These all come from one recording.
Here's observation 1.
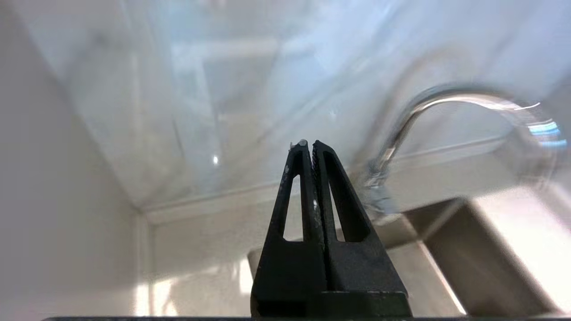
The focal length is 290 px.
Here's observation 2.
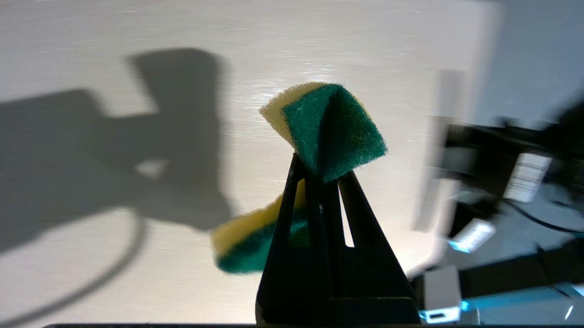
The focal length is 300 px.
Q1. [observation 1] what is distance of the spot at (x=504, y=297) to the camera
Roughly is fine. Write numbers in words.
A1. six hundred millimetres

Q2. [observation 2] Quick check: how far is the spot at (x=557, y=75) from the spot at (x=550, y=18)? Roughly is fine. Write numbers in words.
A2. eighty-seven millimetres

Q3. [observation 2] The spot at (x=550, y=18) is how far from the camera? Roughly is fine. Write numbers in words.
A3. four hundred twenty-seven millimetres

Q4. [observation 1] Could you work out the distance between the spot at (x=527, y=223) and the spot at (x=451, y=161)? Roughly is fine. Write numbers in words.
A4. two hundred millimetres

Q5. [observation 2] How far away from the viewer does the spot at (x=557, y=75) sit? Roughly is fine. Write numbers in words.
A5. four hundred fifty-nine millimetres

